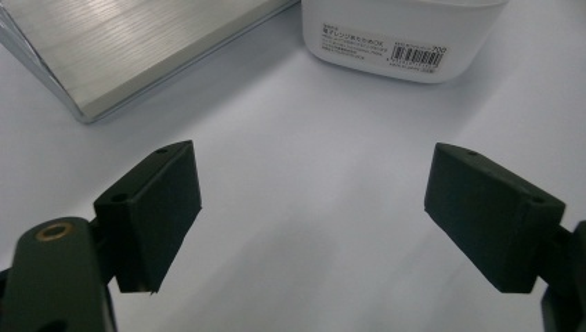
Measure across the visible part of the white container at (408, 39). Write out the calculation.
Actual size ≈ 9.7 cm
Edge pixels: (306, 41), (483, 41)
Size in the image = 483 − 306 = 177 px
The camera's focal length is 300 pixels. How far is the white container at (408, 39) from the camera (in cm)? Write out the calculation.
Depth = focal length × actual size ÷ size in the image = 300 × 9.7 ÷ 177 = 16.4 cm
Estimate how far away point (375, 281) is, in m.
0.128
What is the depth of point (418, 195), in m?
0.148
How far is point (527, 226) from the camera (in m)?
0.068
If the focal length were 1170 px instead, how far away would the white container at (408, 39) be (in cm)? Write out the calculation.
Depth = focal length × actual size ÷ size in the image = 1170 × 9.7 ÷ 177 = 64.1 cm
